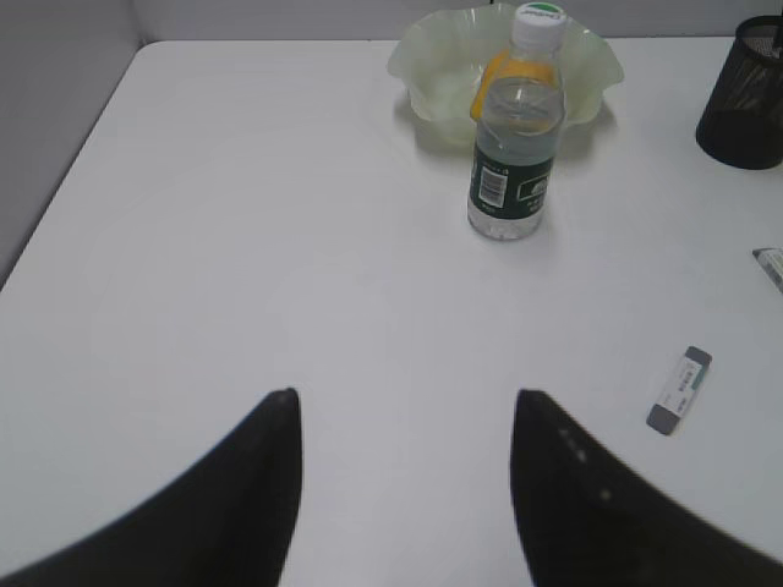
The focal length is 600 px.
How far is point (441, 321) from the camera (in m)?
0.42
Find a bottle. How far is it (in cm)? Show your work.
Location: (523, 109)
Opposite edges: (480, 118), (561, 123)
Apparent span = sqrt((561 - 480)**2 + (123 - 118)**2) = 81 px
True span ~ 5.4 cm
Distance from the camera = focal length * true span / apparent span = 600 * 5.4 / 81 = 40.0 cm
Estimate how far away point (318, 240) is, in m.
0.48
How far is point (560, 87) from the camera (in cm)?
40.2
